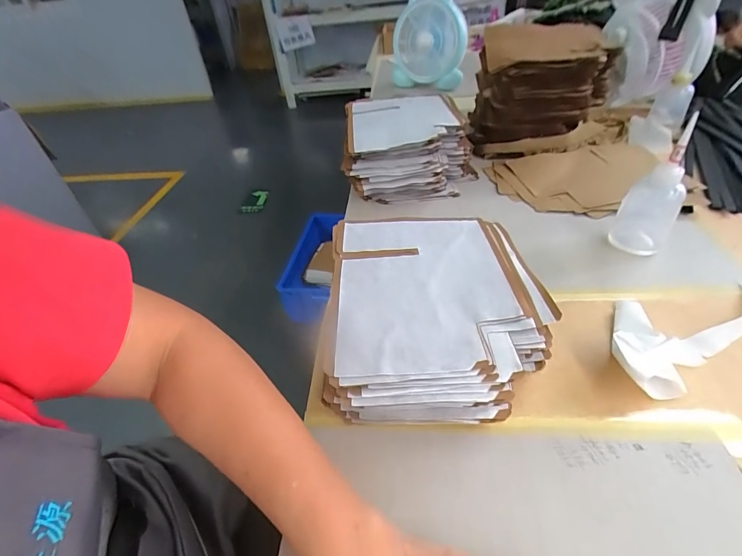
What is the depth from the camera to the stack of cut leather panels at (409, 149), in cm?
69.5
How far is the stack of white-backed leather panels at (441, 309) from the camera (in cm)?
41.6
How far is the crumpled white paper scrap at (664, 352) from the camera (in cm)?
39.4
